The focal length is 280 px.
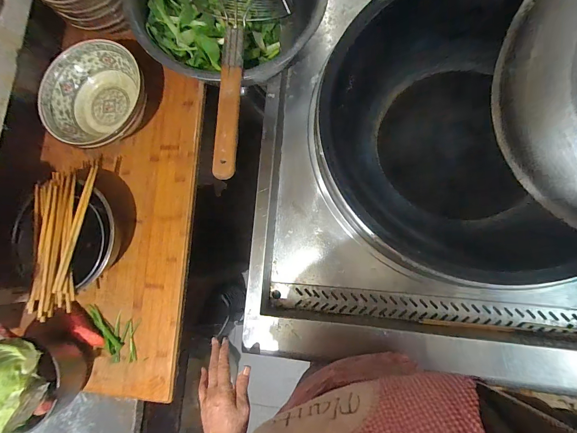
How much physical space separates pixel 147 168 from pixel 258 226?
0.284 meters

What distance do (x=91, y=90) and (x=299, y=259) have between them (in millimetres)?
601

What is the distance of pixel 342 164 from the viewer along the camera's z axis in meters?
0.577

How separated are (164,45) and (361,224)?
533 mm

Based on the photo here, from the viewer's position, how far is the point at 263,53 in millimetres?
610

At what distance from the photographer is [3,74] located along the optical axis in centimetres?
58.8

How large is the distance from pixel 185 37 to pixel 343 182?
1.407 feet

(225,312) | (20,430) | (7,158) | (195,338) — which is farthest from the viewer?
(225,312)

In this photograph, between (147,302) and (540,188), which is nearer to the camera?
(540,188)

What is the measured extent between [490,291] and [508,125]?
0.321 m

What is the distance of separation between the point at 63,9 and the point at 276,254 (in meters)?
0.705

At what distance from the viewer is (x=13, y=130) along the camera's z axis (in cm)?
59.9

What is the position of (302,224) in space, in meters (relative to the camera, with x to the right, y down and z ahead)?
(0.032, 0.019, 0.637)

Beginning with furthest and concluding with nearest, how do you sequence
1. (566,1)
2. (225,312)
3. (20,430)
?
(225,312), (20,430), (566,1)

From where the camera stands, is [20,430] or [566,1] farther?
[20,430]

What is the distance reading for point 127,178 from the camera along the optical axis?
0.627 m

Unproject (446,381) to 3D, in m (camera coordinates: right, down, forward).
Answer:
(0.142, 0.149, 0.253)

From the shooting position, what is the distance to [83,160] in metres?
0.660

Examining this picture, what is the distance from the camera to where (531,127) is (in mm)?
456

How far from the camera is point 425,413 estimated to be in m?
0.231

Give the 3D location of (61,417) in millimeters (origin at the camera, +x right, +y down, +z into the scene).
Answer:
(-479, 424, 591)

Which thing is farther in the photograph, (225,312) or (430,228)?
(225,312)

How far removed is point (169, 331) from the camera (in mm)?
565
